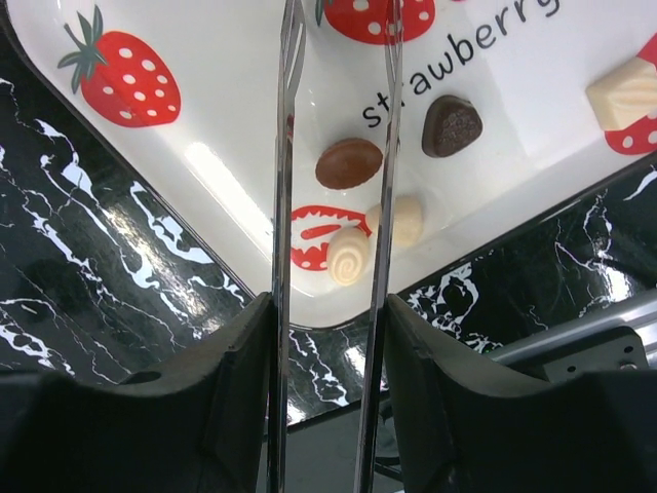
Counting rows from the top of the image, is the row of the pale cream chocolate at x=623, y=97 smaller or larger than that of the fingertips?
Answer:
smaller
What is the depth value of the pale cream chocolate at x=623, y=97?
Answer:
19.8 cm
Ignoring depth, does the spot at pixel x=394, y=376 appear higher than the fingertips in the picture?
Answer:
no
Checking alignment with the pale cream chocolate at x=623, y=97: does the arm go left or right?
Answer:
right
